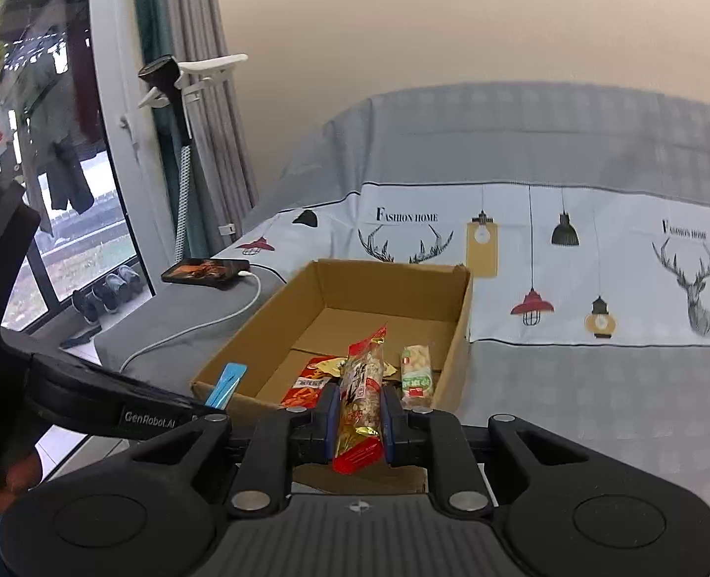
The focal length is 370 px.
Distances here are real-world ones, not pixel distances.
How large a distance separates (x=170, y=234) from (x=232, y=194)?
25.3 centimetres

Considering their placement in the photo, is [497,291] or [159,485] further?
[497,291]

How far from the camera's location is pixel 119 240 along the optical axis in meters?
2.512

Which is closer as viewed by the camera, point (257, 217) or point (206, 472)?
point (206, 472)

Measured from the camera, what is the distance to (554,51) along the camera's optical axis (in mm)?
672

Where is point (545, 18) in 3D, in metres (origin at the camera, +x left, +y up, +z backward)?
(-0.459, 0.672, -0.638)

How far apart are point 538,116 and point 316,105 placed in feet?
2.135

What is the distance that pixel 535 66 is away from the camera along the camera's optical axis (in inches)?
28.09

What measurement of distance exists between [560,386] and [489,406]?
0.117 metres

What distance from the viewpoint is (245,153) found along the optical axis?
3.953 feet

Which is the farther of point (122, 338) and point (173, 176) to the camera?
point (173, 176)

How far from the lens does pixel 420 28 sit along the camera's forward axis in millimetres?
791

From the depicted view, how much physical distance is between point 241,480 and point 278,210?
2.972ft

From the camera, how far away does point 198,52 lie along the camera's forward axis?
3.032 ft

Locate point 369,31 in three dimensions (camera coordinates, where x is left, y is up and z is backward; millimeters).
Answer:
(-35, 716, -850)

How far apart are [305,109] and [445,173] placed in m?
0.568

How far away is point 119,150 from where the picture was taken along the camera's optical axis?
101.4 centimetres

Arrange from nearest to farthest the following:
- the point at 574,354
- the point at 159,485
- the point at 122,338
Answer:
the point at 159,485 < the point at 122,338 < the point at 574,354

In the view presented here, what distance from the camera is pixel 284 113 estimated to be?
109.2cm

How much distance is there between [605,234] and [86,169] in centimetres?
230.2

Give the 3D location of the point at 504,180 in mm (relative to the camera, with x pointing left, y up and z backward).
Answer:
(-298, 221, -684)

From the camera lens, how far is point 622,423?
38.0 centimetres

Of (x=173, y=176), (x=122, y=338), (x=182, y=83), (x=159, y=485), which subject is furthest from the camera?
(x=173, y=176)
